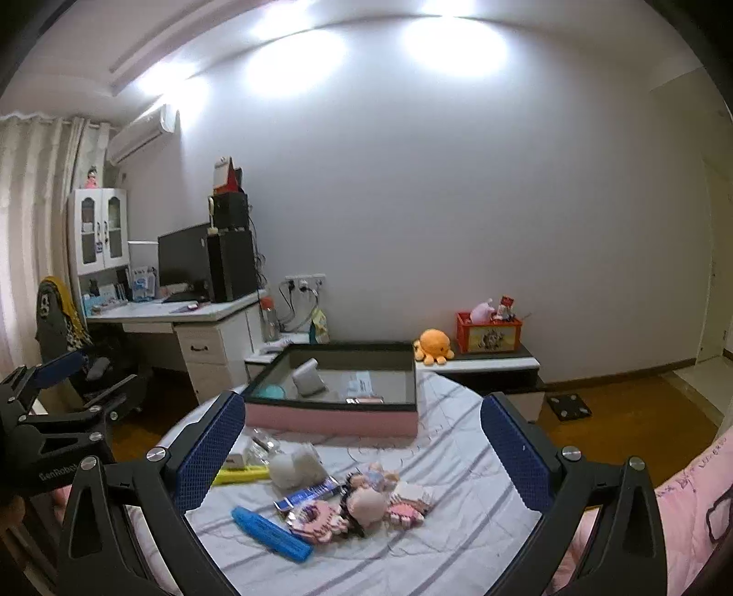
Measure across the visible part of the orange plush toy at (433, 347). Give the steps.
Actual span: about 15.5 cm
Edges: (431, 328), (435, 362)
Apparent span = sqrt((435 - 431)^2 + (362 - 328)^2) = 34 px
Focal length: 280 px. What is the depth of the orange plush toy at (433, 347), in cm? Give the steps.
Depth = focal length * actual span / apparent span = 280 * 15.5 / 34 = 127.6 cm
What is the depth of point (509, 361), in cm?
117.5
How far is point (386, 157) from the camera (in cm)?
133.7
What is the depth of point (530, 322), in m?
1.422
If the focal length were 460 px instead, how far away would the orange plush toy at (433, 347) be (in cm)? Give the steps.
Depth = focal length * actual span / apparent span = 460 * 15.5 / 34 = 209.7 cm
